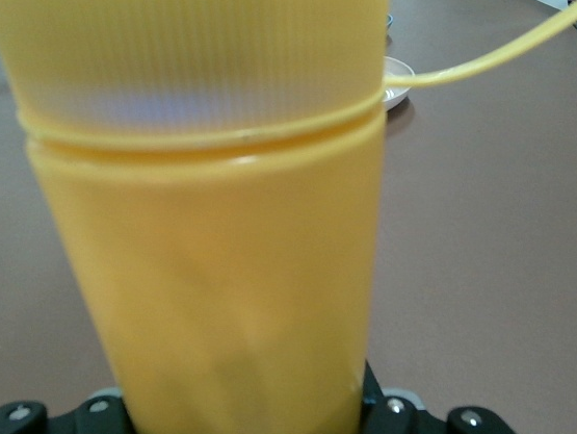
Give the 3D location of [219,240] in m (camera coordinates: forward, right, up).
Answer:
(0.064, -0.011, -0.004)

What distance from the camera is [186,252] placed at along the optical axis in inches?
2.54

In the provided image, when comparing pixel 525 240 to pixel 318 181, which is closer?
pixel 318 181

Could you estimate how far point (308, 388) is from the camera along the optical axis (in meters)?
0.086

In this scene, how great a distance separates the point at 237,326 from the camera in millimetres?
72

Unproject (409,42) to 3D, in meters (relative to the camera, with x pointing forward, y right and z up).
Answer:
(0.644, 0.195, 0.282)

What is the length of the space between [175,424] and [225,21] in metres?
0.079

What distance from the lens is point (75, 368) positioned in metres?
0.219

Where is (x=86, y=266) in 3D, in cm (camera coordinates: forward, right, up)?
(7.1, -3.6, -0.9)

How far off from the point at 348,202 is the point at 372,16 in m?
0.030

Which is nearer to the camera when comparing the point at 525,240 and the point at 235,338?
the point at 235,338

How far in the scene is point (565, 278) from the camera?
9.32 inches

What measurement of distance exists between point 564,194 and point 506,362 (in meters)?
0.170

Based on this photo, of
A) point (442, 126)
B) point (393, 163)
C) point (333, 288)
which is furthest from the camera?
point (442, 126)

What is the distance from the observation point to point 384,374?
0.201 metres

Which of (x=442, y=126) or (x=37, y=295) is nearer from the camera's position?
(x=37, y=295)

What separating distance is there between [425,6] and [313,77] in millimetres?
930

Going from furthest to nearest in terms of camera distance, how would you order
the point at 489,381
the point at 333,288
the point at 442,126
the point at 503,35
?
the point at 503,35 > the point at 442,126 > the point at 489,381 > the point at 333,288

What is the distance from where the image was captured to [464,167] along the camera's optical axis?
342 mm

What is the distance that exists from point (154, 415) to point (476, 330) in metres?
0.184

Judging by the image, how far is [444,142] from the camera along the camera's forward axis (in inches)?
14.93

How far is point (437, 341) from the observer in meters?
0.212

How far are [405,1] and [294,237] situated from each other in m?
0.989
